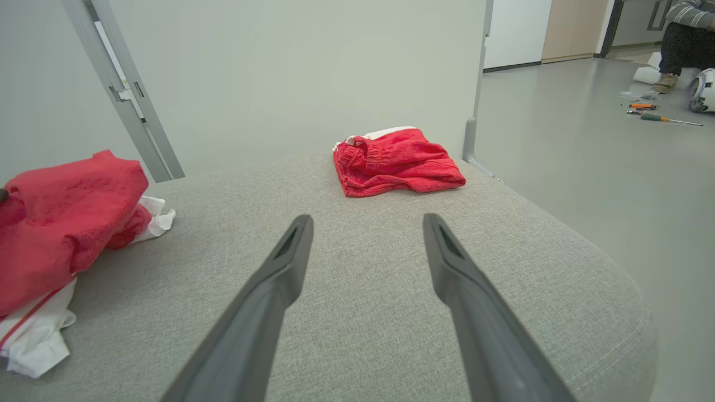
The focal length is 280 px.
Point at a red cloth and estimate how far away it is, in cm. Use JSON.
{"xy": [391, 162], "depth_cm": 34.7}
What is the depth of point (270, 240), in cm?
29.4
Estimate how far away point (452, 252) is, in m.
0.09
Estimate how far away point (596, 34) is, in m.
3.39
